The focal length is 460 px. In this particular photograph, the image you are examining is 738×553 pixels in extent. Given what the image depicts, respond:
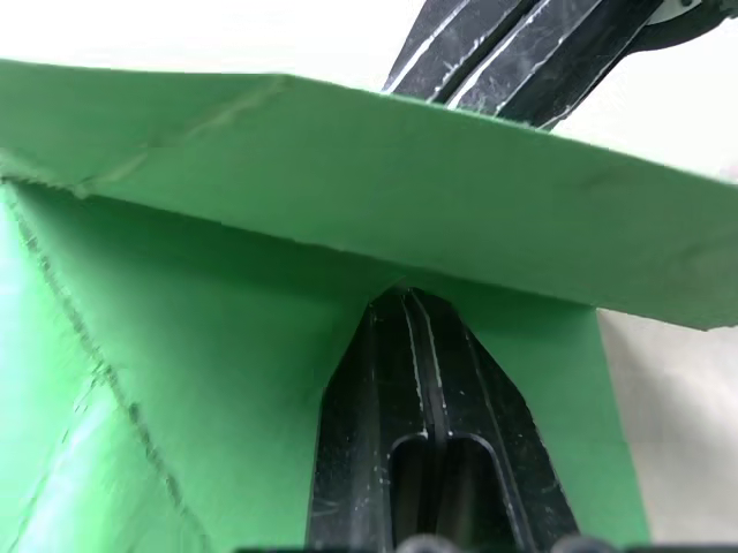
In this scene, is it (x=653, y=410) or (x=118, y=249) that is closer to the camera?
(x=118, y=249)

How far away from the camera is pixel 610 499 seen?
9.2 cm

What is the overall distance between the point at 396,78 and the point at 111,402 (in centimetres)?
6.6

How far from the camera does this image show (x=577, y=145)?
1.96 inches

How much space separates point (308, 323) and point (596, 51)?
0.07 m

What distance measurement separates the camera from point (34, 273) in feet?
0.24

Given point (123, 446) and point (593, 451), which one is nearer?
point (123, 446)

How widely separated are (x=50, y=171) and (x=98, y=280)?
0.02 metres

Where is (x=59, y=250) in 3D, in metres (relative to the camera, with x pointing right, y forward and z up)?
(-0.054, 0.078, 0.004)

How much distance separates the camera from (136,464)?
2.62 inches

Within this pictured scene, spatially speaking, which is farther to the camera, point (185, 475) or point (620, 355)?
point (620, 355)

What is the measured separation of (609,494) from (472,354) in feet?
0.18

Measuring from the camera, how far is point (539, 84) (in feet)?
0.21

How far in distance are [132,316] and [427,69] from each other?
6.3cm

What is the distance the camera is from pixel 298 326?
84mm

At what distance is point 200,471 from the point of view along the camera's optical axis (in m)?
0.07

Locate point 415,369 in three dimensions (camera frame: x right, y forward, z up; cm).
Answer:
(0.7, 6.5, -1.3)

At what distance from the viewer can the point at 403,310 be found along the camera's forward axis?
7.4 cm

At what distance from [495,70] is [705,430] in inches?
3.61

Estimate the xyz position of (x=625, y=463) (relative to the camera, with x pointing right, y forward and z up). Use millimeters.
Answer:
(55, 97, -41)

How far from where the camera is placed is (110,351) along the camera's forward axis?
0.238 ft
